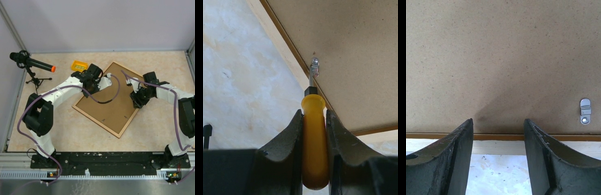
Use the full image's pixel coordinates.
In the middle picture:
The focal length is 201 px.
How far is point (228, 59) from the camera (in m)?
0.268
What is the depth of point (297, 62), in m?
0.209
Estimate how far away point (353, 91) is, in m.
0.218
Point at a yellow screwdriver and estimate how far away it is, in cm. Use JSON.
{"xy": [315, 149], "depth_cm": 10.4}
